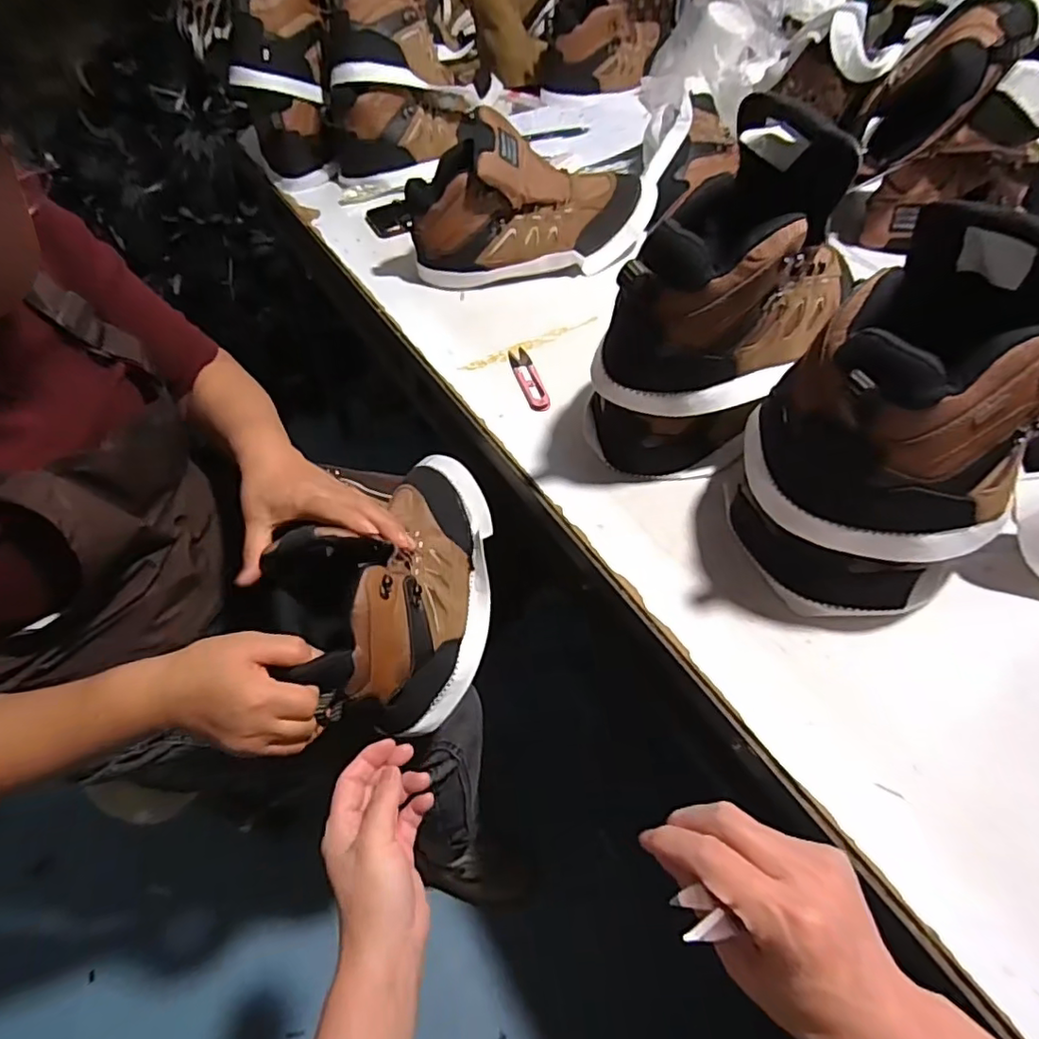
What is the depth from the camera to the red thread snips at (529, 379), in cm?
64.1
